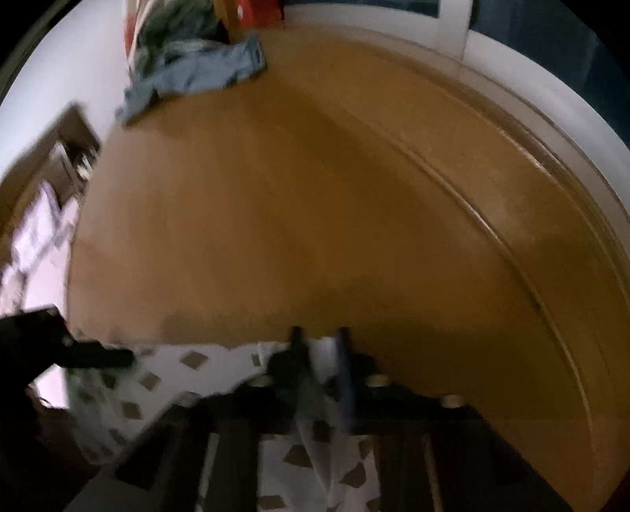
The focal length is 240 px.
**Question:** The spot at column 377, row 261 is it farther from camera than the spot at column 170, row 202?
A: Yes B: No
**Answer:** B: No

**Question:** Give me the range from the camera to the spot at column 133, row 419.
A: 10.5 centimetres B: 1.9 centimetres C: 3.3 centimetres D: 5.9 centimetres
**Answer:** A: 10.5 centimetres

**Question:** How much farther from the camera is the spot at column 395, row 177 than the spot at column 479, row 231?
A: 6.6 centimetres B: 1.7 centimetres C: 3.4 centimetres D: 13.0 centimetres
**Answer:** C: 3.4 centimetres

